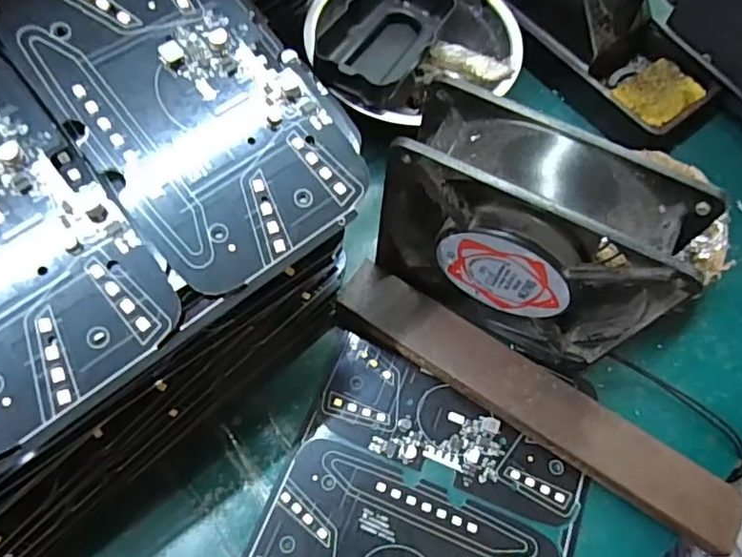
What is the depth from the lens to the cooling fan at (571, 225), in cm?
25.4
